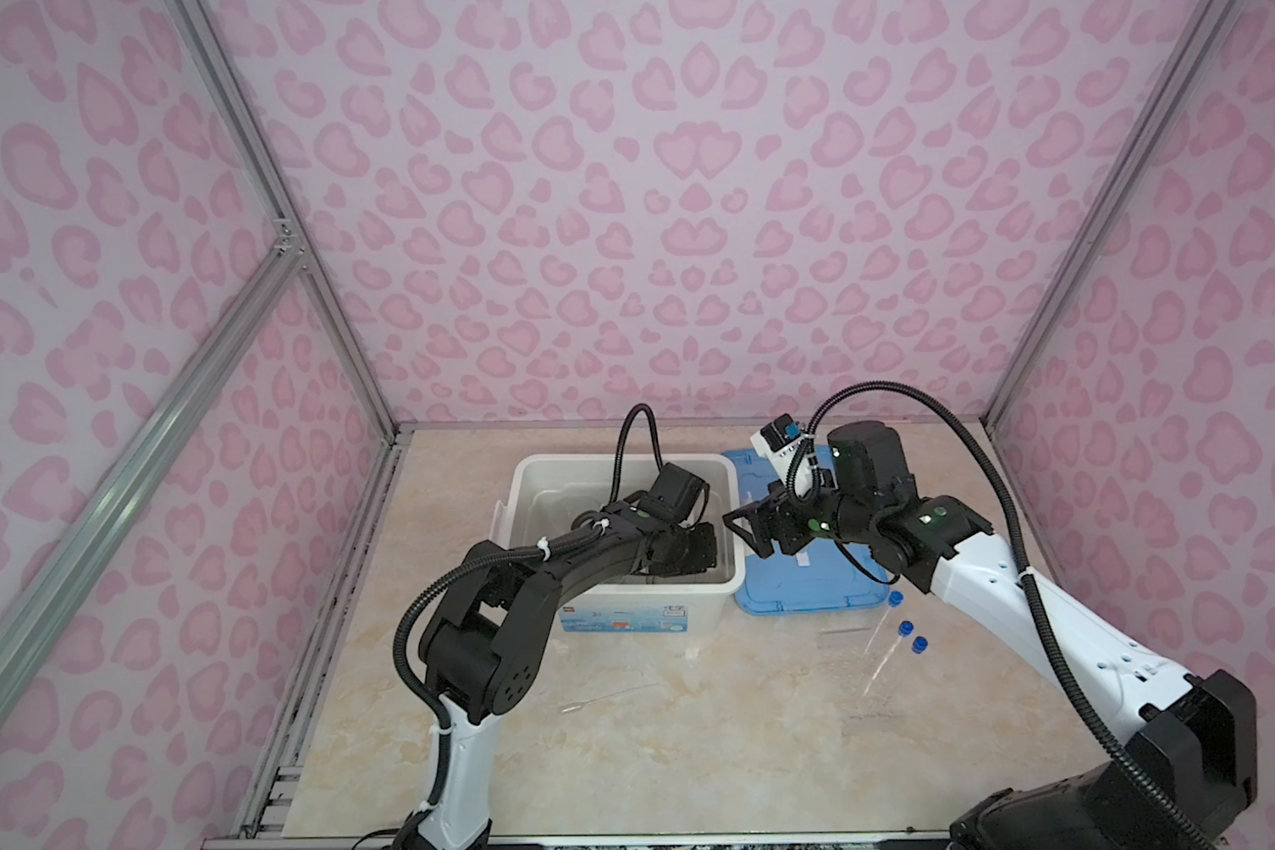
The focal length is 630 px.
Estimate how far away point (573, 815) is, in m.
0.799
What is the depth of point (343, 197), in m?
0.924
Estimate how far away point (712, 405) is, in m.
1.237
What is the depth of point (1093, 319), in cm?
100.1
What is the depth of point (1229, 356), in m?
0.767
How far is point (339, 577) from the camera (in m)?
1.072
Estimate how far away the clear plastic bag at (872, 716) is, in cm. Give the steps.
Real size ≈ 9.8 cm
Endpoints: (836, 716), (907, 716)
Size in the image = 907 - 836 = 71 px
Distance from the camera = focal length · real size / size in the image = 630 · 9.8 / 71 = 87.0 cm
